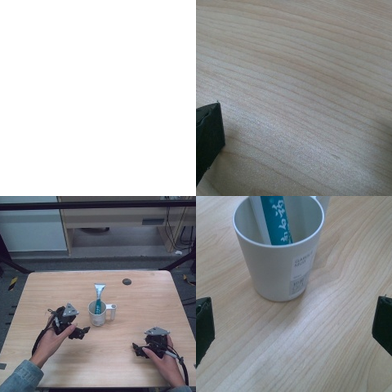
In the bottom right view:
camera-to-tube at pixel 275,218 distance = 14.5 cm.
depth reading for the point at 270,229 = 15.1 cm.
the mug at pixel 279,253 depth value = 13.3 cm.
range to the point at 251,251 = 14.0 cm.
camera range to the point at 330,315 = 20.9 cm.
the point at 294,364 depth (from camera) = 17.9 cm.
depth reading for the point at 354,205 = 31.7 cm.
